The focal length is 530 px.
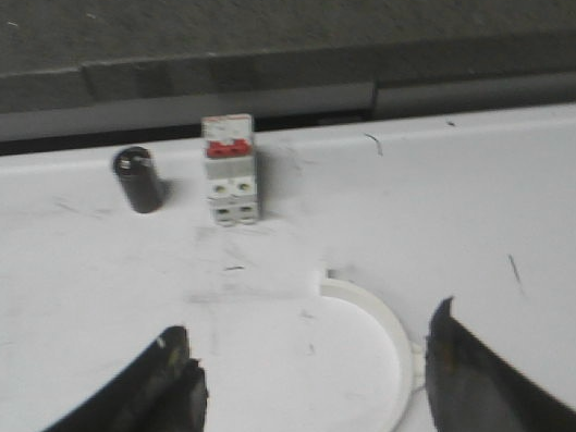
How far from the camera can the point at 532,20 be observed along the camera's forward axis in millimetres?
409

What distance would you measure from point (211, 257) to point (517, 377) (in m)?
0.34

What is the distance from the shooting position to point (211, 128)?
0.40 meters

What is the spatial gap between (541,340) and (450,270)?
0.08m

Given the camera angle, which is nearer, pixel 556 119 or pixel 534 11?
pixel 534 11

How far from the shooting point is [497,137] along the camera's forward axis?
18.46 inches

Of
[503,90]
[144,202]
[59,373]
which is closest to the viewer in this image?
[59,373]

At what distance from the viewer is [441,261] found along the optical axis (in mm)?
405

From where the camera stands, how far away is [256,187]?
15.99 inches

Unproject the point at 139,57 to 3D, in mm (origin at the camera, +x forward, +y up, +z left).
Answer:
(402, 118, 109)

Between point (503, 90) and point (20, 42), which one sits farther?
point (503, 90)

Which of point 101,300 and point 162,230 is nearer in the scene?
point 101,300

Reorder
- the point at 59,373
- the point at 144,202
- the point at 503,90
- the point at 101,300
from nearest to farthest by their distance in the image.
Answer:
the point at 59,373
the point at 101,300
the point at 144,202
the point at 503,90

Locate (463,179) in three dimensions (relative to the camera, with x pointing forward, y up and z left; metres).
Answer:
(0.446, 0.031, -0.147)

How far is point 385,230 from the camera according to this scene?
423 mm

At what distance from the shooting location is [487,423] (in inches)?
3.16

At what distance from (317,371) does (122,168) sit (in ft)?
0.67

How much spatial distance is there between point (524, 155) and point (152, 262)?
0.32 meters

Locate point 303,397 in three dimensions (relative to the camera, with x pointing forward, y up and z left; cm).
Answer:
(35.6, -12.0, -1.0)

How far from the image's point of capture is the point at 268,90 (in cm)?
44.0

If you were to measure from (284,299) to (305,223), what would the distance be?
0.07 meters

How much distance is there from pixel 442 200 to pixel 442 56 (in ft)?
0.37

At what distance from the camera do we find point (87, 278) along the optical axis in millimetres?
411
